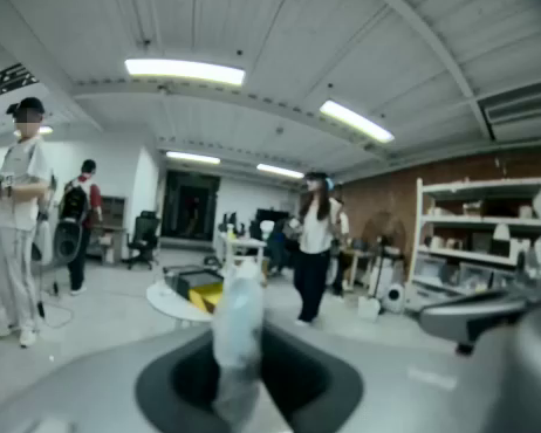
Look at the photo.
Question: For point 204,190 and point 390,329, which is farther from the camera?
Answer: point 204,190

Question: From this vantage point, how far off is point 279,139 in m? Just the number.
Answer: 3.55

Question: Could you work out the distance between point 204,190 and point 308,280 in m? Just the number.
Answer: 4.54

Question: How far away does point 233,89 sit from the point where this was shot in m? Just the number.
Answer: 2.12

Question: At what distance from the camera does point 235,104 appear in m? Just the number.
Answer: 2.18

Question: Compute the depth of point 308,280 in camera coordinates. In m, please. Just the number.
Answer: 1.63

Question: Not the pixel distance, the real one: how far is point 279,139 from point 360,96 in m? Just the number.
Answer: 1.81

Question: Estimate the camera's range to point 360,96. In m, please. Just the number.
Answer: 2.04

